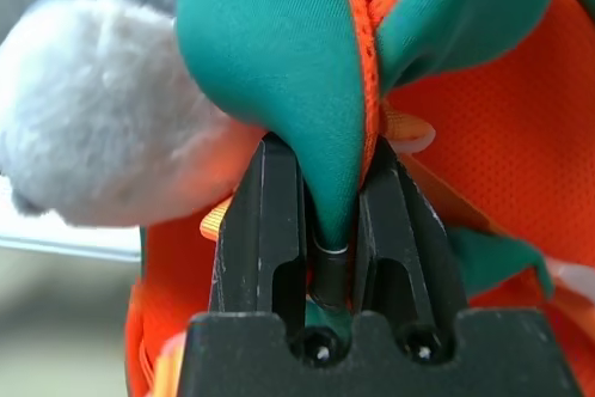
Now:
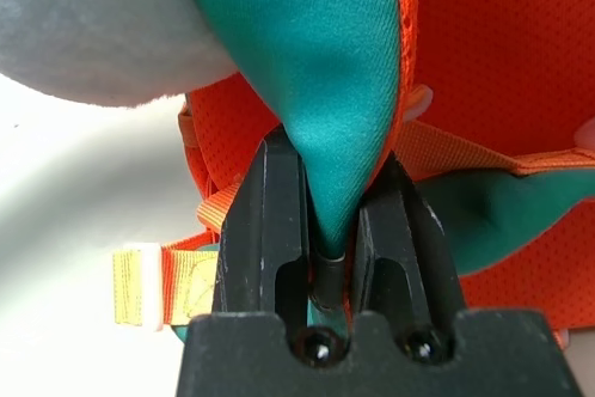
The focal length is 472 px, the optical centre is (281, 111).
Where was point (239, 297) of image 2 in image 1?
on the gripper
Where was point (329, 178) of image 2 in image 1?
moved
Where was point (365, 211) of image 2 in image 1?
on the gripper
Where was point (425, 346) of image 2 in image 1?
on the gripper
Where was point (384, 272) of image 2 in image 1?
on the gripper
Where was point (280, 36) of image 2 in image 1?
moved
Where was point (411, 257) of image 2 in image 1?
on the gripper
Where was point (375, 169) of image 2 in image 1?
on the gripper
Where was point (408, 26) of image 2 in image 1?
moved
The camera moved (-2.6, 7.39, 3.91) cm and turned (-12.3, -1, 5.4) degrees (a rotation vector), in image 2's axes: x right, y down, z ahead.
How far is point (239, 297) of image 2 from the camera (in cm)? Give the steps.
In image 1: it moves with the camera, so can't triangulate
Estimated depth ≈ 7.2 cm
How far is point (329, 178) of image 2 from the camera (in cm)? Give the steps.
In image 1: it moved, so can't triangulate
Estimated depth ≈ 9.1 cm
